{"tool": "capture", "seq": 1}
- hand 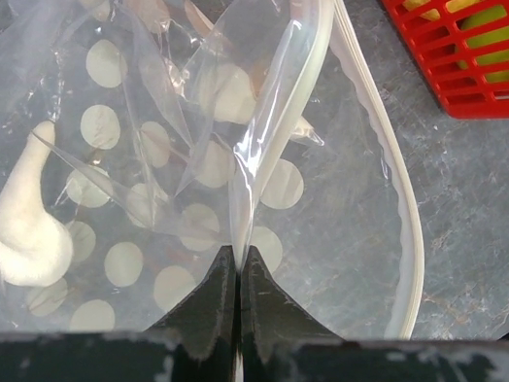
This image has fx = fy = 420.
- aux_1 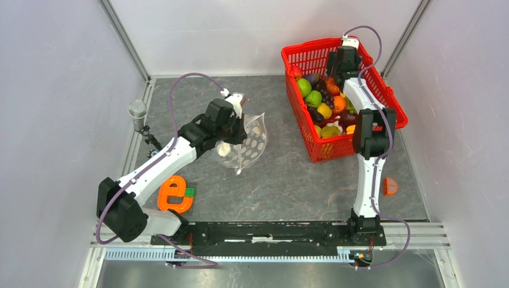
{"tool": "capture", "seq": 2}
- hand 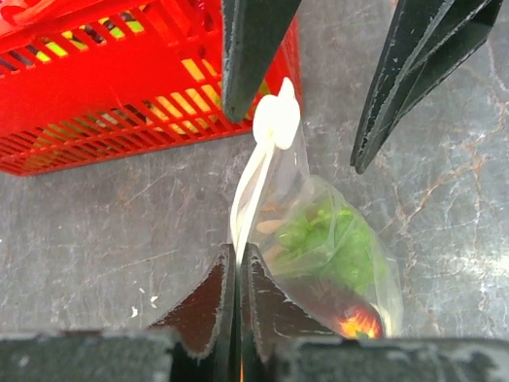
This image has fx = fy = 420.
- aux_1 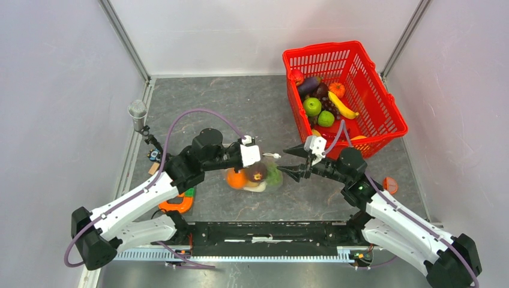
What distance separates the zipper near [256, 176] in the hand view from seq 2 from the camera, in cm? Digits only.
13.7
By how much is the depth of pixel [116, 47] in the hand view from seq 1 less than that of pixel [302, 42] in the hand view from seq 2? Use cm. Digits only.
17.2
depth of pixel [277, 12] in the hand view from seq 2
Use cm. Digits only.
17.8
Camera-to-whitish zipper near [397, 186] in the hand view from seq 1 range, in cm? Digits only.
37.0
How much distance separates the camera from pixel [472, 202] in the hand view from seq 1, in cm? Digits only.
39.6
